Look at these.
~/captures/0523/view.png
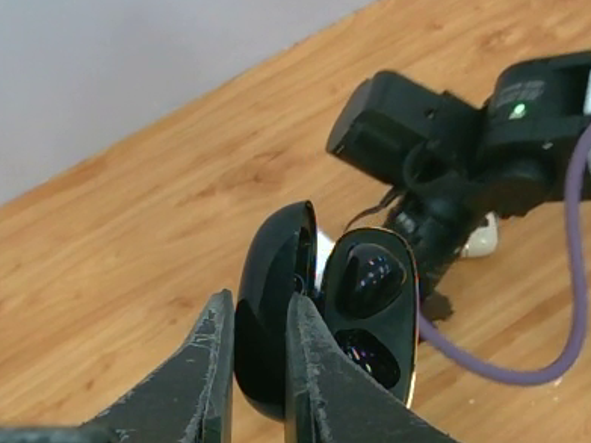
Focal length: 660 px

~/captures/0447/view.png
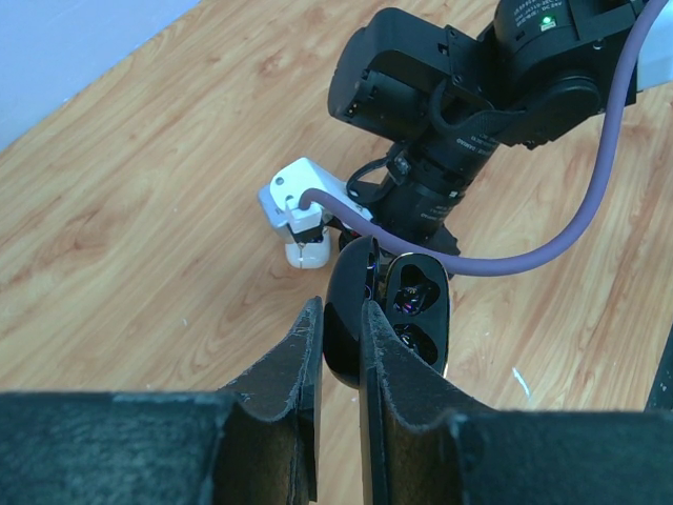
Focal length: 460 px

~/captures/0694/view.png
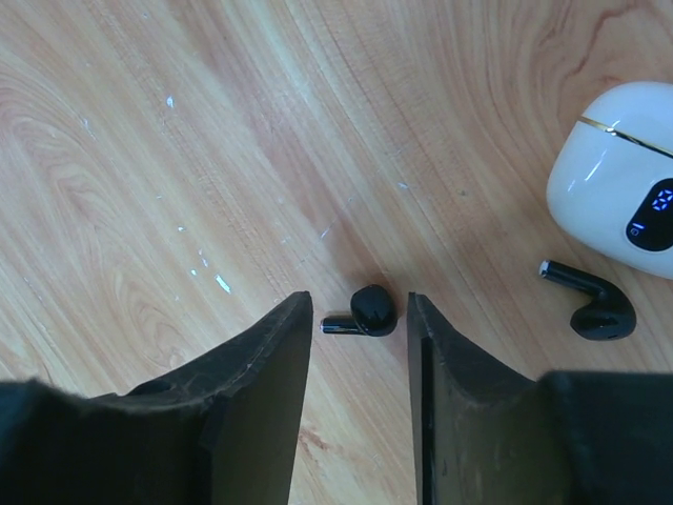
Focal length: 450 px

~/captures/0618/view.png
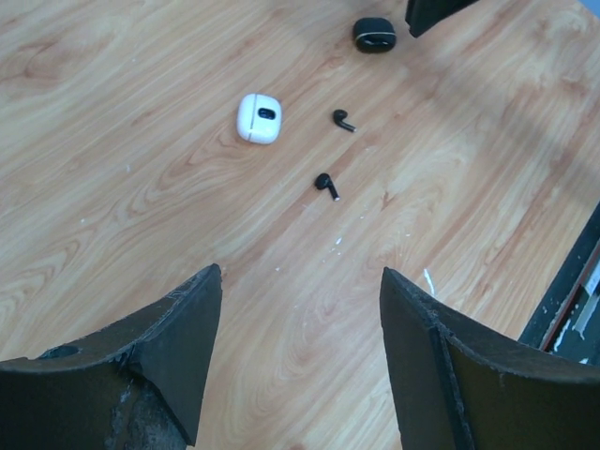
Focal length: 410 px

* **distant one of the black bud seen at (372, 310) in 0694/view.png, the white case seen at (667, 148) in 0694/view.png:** The black bud
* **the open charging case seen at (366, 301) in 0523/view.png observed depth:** 153 mm
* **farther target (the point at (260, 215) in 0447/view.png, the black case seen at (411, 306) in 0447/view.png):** The point at (260, 215) in 0447/view.png
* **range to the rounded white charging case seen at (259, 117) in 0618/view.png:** 415 mm
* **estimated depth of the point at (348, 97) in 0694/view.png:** 144 mm
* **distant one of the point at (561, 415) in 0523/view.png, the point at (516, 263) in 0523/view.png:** The point at (516, 263) in 0523/view.png
